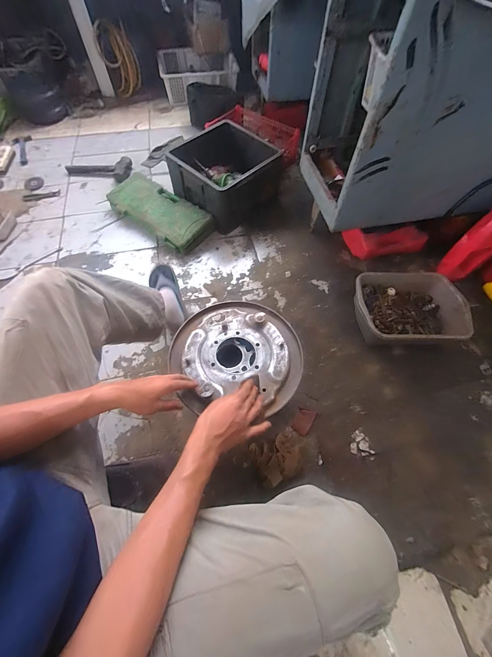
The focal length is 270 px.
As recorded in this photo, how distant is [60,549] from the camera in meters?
0.27

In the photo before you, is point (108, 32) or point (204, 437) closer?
point (204, 437)

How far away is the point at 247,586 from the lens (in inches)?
10.99

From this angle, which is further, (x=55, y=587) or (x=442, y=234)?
(x=442, y=234)

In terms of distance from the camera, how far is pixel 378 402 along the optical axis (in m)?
0.84

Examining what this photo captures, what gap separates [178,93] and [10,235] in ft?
4.69

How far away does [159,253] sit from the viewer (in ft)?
3.73

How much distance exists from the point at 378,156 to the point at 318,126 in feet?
1.32

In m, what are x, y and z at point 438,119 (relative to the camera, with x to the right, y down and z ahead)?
(0.485, -0.526, 0.678)

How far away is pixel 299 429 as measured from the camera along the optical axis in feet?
2.62

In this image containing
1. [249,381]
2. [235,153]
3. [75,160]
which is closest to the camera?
[249,381]

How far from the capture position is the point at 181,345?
2.153 ft

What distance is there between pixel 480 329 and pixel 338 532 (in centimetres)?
99.7

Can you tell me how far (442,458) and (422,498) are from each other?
13.5 centimetres

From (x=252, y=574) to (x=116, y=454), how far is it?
619 millimetres

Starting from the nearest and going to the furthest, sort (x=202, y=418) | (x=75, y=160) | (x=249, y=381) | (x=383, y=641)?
1. (x=202, y=418)
2. (x=249, y=381)
3. (x=383, y=641)
4. (x=75, y=160)

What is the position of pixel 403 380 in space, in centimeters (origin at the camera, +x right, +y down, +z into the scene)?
(50.8, 16.9, 87.0)

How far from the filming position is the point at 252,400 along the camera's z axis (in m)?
0.51

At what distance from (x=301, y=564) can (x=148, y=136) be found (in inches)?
79.24

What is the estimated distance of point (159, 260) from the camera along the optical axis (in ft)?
3.69

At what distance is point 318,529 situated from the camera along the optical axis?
30.7 centimetres

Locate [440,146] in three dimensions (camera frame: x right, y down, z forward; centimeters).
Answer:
(53.2, -49.7, 73.5)

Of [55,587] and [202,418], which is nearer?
[55,587]
